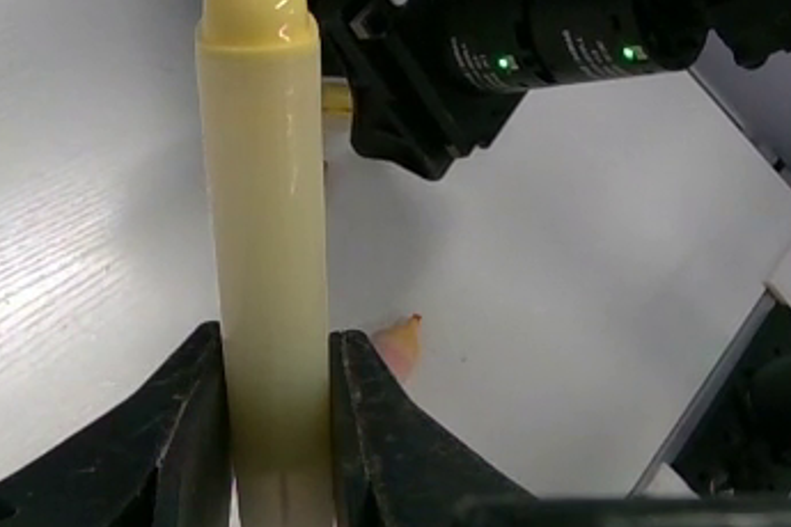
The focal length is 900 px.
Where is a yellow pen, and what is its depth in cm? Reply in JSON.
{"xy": [257, 49], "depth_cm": 9.7}
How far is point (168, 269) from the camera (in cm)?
44.1
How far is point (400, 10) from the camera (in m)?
0.388
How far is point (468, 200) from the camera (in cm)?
56.0
